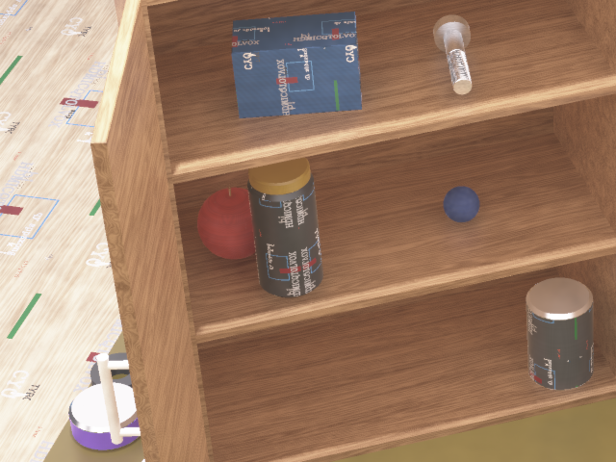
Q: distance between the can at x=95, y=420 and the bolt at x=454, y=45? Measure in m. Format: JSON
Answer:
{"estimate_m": 0.6}
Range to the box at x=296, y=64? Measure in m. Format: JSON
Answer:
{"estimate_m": 2.2}
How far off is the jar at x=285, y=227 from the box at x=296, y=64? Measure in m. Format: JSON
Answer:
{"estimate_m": 0.2}
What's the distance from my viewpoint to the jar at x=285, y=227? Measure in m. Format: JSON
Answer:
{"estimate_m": 2.3}
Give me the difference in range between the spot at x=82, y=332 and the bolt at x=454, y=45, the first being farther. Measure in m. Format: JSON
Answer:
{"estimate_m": 1.8}
